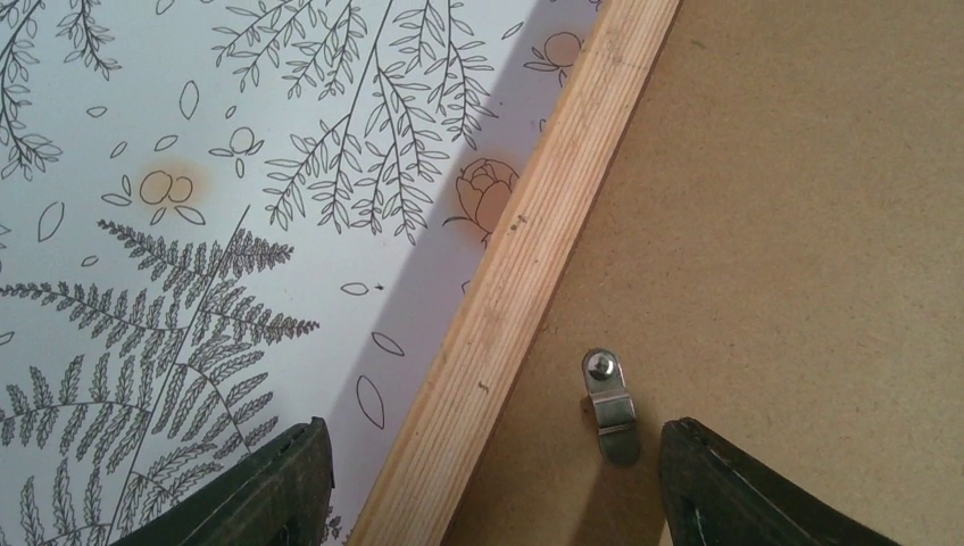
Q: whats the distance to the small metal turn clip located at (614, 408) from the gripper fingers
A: 0.027 meters
